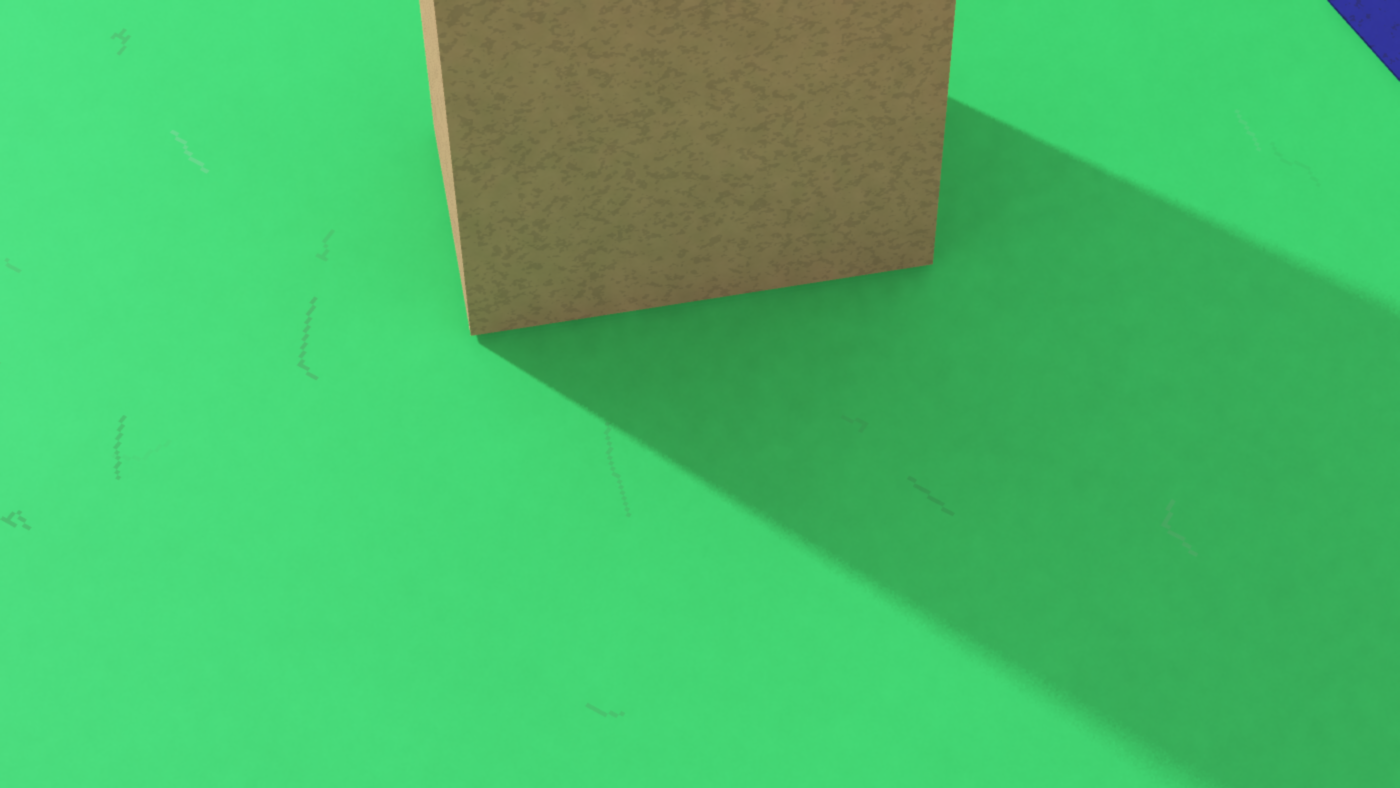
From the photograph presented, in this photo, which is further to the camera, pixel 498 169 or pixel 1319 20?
pixel 1319 20

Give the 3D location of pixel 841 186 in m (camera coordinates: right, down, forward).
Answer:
(0.022, -0.032, 0.542)

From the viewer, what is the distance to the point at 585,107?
20.22 inches

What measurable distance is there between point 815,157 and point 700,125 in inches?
0.85

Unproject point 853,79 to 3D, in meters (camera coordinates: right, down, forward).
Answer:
(0.022, -0.046, 0.520)

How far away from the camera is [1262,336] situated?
55.8cm

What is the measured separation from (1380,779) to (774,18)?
14.1cm

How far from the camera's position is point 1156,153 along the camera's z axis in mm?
577

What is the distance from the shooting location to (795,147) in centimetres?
53.1

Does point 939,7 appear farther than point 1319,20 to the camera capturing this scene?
No

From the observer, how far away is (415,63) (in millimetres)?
588

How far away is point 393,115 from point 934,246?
0.300 ft

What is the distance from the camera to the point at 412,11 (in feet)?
1.948

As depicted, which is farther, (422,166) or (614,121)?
(422,166)

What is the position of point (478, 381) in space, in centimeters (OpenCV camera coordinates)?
(-3.5, -0.2, 55.5)

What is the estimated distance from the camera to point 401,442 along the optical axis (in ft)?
1.801

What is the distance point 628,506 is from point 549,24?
0.084 meters

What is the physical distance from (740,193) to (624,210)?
1.8 centimetres

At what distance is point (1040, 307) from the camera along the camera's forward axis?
562 millimetres

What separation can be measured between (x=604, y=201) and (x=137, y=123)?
92mm

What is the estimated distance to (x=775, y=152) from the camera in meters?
0.532
